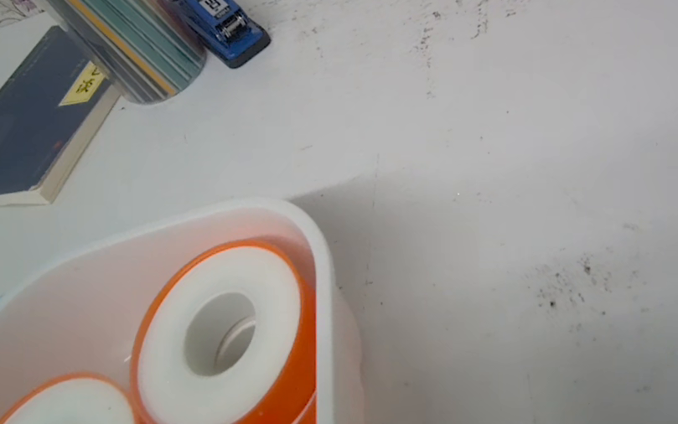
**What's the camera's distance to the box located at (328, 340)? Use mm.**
The box located at (328, 340) sits about 196 millimetres away.

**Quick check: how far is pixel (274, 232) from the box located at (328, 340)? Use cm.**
It's about 6.4 centimetres.

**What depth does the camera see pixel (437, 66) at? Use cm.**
Depth: 34.5 centimetres.

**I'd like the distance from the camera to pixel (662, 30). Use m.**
Its depth is about 0.290 metres.

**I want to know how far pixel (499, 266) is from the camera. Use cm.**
The depth is 25.7 centimetres.

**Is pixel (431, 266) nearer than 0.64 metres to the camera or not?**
yes

